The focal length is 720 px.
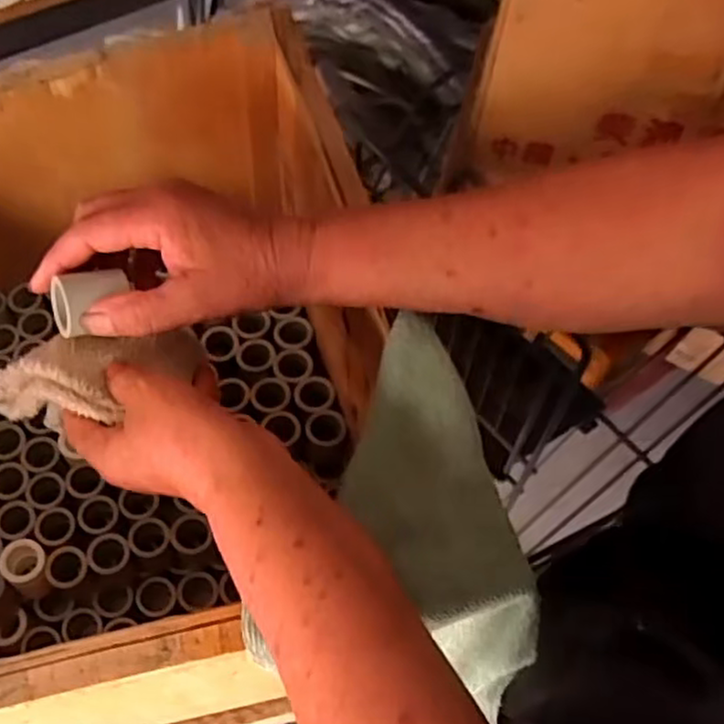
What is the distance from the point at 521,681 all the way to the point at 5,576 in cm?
35.3

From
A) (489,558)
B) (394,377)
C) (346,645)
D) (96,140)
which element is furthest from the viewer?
(96,140)

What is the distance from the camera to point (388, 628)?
0.261 meters

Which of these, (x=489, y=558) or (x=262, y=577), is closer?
(x=262, y=577)

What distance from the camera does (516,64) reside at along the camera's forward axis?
52.2 centimetres

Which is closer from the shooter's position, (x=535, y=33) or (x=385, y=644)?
(x=385, y=644)

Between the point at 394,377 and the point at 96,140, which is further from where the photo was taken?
the point at 96,140

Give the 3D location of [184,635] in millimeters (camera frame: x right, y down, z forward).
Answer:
(-78, 122, 296)

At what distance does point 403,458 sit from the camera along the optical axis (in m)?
0.338

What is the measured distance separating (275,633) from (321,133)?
32.2 centimetres

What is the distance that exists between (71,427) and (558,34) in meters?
0.367

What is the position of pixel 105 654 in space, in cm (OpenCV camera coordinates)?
(-11.2, 13.0, 28.8)

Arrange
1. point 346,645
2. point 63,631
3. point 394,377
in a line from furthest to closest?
1. point 63,631
2. point 394,377
3. point 346,645

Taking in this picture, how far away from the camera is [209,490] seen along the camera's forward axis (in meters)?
0.294

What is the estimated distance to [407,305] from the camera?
0.391m

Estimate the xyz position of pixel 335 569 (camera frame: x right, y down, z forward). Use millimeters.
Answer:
(-10, 80, 269)

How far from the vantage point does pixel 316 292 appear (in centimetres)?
38.5

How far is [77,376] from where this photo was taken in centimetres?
36.6

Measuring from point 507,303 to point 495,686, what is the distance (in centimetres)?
18.6

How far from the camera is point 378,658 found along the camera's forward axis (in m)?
0.247

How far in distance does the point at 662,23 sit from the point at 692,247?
184 mm

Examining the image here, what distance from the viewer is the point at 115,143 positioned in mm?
561

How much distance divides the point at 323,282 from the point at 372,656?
0.198m
